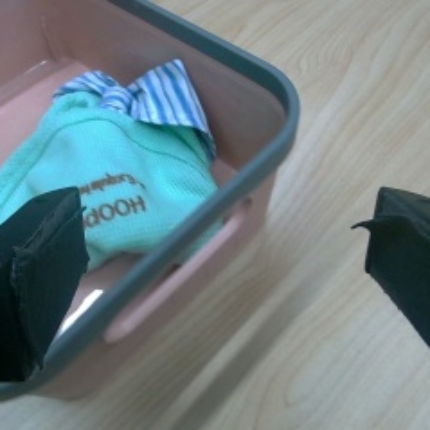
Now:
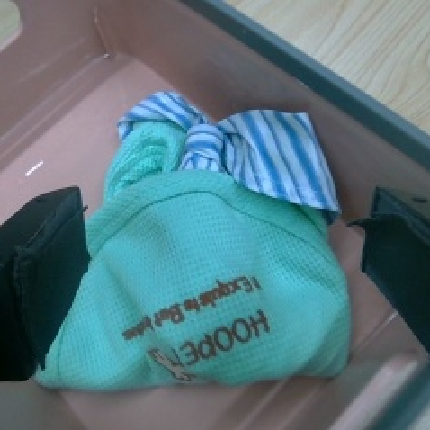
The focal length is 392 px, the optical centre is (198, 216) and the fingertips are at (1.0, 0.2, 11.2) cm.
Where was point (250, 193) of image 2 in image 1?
[145, 128]
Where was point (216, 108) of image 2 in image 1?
[127, 80]
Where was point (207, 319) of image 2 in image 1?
[95, 199]
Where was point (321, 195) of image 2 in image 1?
[191, 116]
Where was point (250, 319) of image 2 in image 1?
[131, 200]
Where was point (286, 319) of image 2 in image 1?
[164, 209]
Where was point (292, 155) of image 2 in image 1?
[171, 91]
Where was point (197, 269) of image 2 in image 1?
[92, 166]
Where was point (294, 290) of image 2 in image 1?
[176, 198]
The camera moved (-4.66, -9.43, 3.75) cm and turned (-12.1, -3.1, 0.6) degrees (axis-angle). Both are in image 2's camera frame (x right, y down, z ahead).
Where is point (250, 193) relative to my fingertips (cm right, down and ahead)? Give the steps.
Match in image 1: (145, 128)
Lens distortion: small
With the camera's turn undone = (145, 128) rotated by (12.1, 3.1, -0.6) degrees = (162, 37)
Shift in y = 37 - 193 = -156 px
Pixels from centre = 37 - 216 = -179 px
Depth = (focal length * move down - pixels from centre * move ahead) / shift = (392 * (-9.43) - (-179) * 3.75) / (-156) = (-3696.56 - (-671.25)) / (-156) = -3025.31 / (-156) = 19.4 cm
Right of the camera = (x - centre x) * depth / focal length = (250 - 198) * 19.4 / 392 = 2.6 cm
Down from the camera = (y - centre y) * depth / focal length = (193 - 216) * 19.4 / 392 = -1.1 cm
Offset = (right, down, depth) - fingertips = (2.6, -1.1, 19.4) - (1.0, 0.2, 11.2) = (1.6, -1.3, 8.2) cm
If I closed now, would that point be between the fingertips? no
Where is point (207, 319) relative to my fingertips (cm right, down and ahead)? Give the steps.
Match in image 1: (95, 199)
Lens distortion: small
With the camera's turn undone = (95, 199) rotated by (12.1, 3.1, -0.6) degrees = (114, 116)
Shift in y = 116 - 319 = -203 px
Pixels from centre = 116 - 216 = -100 px
Depth = (focal length * move down - pixels from centre * move ahead) / shift = (392 * (-9.43) - (-100) * 3.75) / (-203) = (-3696.56 - (-375)) / (-203) = -3321.56 / (-203) = 16.4 cm
Right of the camera = (x - centre x) * depth / focal length = (207 - 198) * 16.4 / 392 = 0.4 cm
Down from the camera = (y - centre y) * depth / focal length = (319 - 216) * 16.4 / 392 = 4.3 cm
Offset = (right, down, depth) - fingertips = (0.4, 4.3, 16.4) - (1.0, 0.2, 11.2) = (-0.6, 4.1, 5.2) cm
If I closed now, would that point be between the fingertips? no
